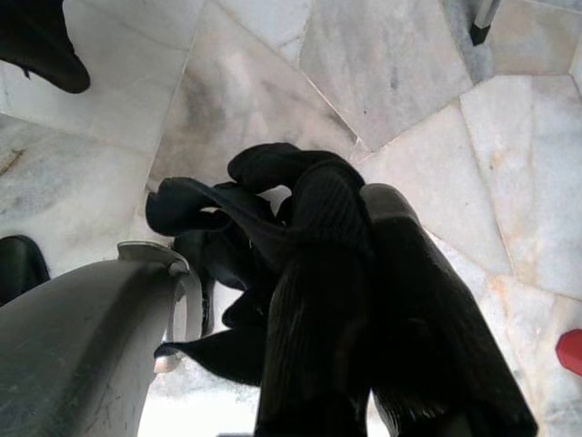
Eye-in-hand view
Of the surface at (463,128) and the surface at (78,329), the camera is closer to the surface at (78,329).
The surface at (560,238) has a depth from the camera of 70.6 centimeters.
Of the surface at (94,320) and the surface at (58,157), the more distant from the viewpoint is the surface at (58,157).
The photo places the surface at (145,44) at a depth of 58.4 centimeters.
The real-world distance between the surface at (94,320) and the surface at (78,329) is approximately 0.9 centimeters.
